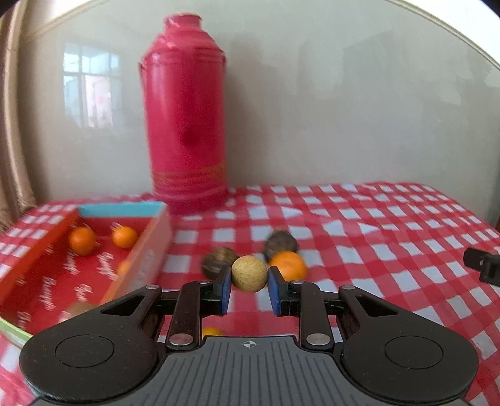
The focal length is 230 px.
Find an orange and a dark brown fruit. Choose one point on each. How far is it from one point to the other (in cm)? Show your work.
Orange: pixel (82, 237), depth: about 26.2 cm
Dark brown fruit: pixel (221, 257), depth: about 24.6 cm
Gap in the image plane: about 20.1 cm
Depth gap = 26.2 - 24.6 = 1.6 cm
Distance = sqrt(gap in the image plane^2 + depth gap^2) = sqrt(20.1^2 + 1.6^2) = 20.2 cm
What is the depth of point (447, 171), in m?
0.528
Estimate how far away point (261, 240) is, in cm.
31.9
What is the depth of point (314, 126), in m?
0.477
